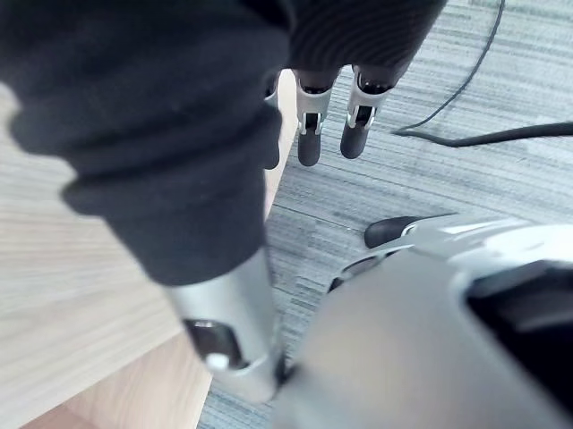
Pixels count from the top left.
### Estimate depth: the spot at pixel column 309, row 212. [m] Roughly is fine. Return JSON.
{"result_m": 0.61}

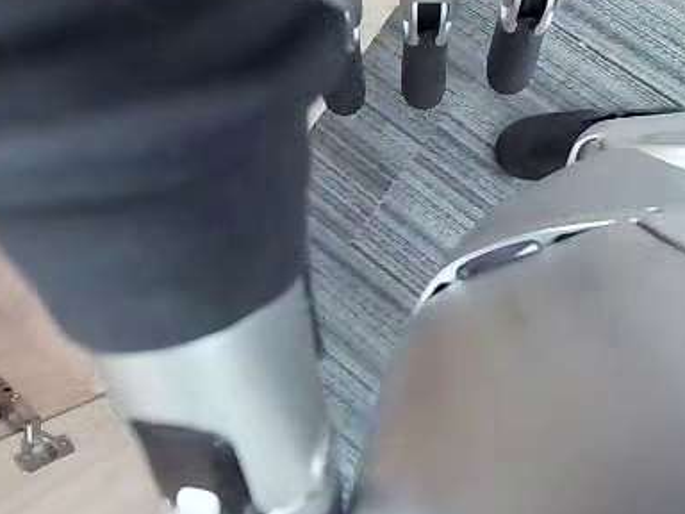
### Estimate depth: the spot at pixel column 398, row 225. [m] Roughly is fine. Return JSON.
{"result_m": 0.61}

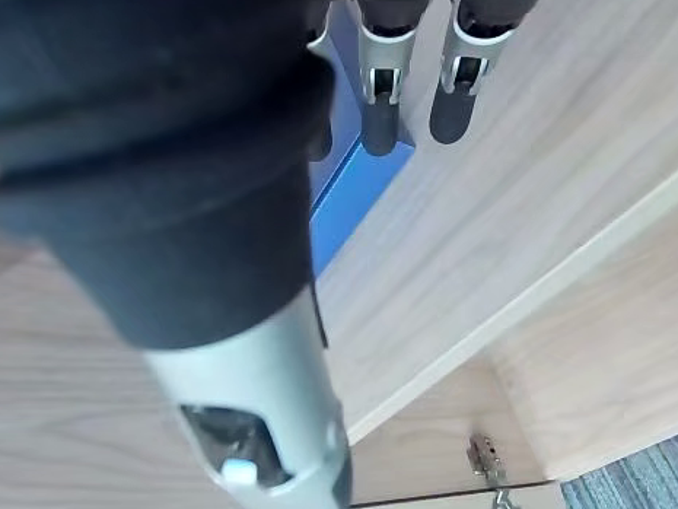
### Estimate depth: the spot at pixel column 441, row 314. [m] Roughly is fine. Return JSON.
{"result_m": 0.24}

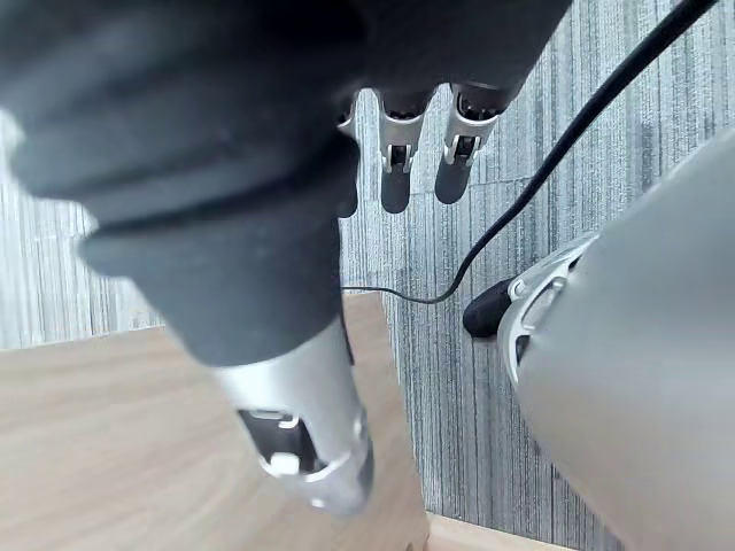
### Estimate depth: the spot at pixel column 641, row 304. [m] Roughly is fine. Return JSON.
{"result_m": 0.11}

